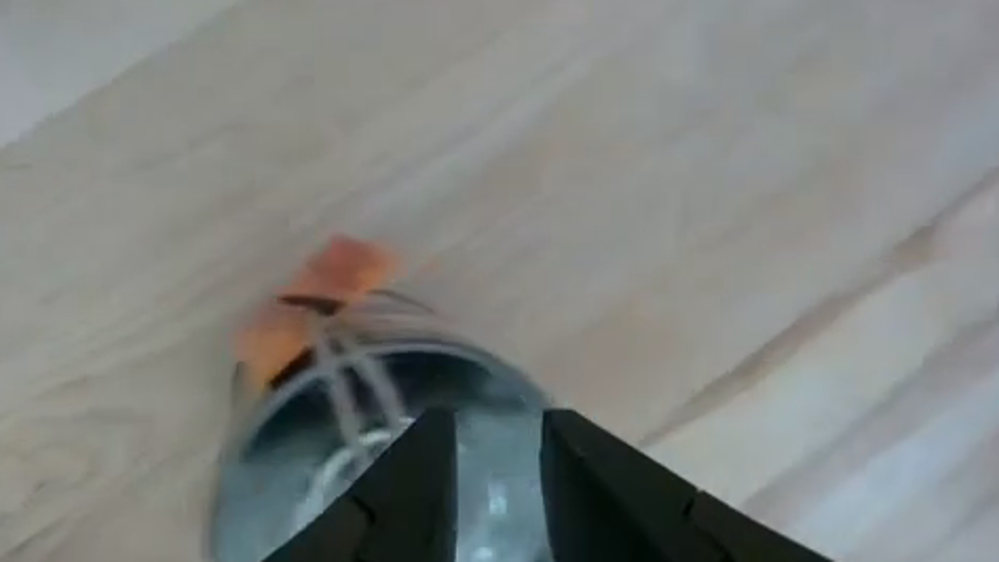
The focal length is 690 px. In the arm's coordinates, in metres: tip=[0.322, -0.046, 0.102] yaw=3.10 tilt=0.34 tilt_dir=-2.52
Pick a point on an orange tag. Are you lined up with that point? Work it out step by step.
Orange tag: at (351, 269)
Spot straight below the gripper: (370, 325)
Gap right in the image ≈ -0.006 m
Gap up in the image ≈ 0.018 m
Image right, in the arm's axes = (cos(yaw), sin(yaw)) = (cos(3.10), sin(3.10)) = (-0.999, 0.042)
Image up, in the arm's axes = (-sin(yaw), cos(yaw)) = (-0.042, -0.999)
Move = gap right · image right + gap up · image up = -0.006 · (-0.999, 0.042) + 0.018 · (-0.042, -0.999) = (0.005, -0.018) m
Target = tip + move = (0.322, -0.046) + (0.005, -0.018) = (0.327, -0.064) m
Length of the move = √(0.005² + (-0.018)²) = 0.019 m
Lined up (within 0.02 m)? 0.019 < 0.02, so yes
